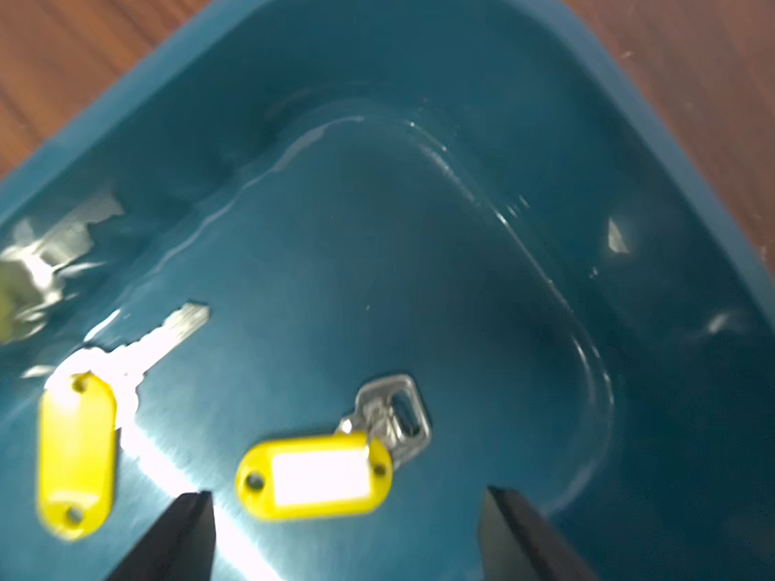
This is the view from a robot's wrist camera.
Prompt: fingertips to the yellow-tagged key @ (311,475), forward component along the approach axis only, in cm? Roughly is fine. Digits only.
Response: 4

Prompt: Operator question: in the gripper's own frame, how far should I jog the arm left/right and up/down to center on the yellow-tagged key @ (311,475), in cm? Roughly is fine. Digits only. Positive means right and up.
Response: [-1, -4]

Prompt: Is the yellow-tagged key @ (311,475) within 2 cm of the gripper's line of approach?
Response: no

